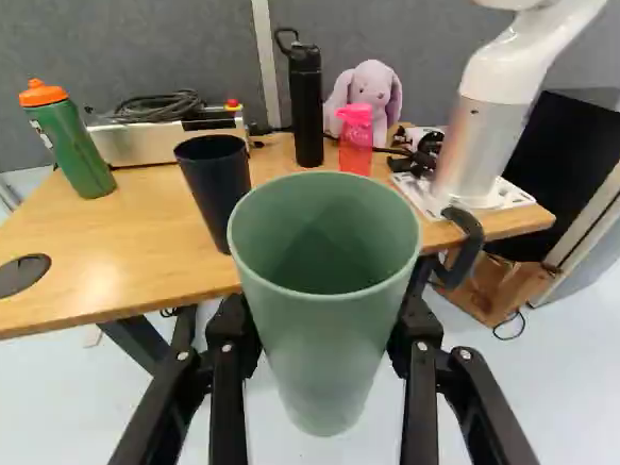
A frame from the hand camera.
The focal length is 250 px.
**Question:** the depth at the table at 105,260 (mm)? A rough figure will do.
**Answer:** roughly 423 mm

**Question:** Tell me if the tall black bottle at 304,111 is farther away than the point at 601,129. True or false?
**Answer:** false

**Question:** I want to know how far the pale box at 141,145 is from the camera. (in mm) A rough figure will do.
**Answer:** roughly 628 mm

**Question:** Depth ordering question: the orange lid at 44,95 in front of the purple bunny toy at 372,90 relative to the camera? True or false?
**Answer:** true

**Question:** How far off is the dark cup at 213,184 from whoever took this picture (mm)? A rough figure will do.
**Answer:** roughly 330 mm

